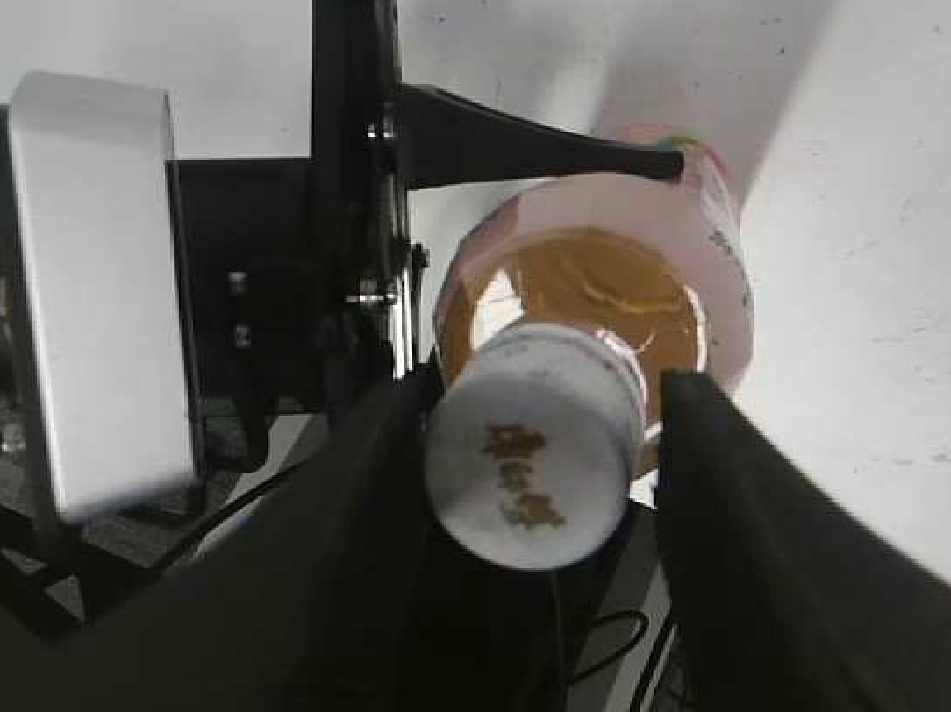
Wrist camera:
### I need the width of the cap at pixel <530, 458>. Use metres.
approx. 0.029 metres

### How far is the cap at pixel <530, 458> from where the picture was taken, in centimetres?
approx. 11.2 centimetres

